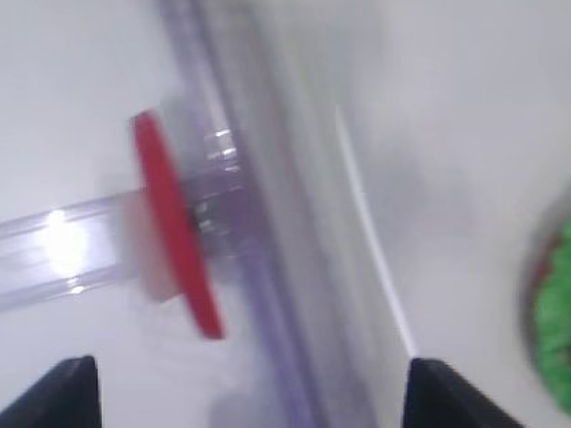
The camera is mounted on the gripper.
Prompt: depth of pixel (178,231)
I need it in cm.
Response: Looks like 19.3 cm.

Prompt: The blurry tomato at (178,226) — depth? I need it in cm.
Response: The blurry tomato at (178,226) sits about 19.3 cm away.

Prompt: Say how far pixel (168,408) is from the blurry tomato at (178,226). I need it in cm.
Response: ~11.8 cm

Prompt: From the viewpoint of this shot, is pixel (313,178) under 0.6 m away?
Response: yes

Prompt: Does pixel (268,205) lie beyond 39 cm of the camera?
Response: no

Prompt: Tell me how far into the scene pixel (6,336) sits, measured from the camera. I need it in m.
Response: Close to 0.265 m.

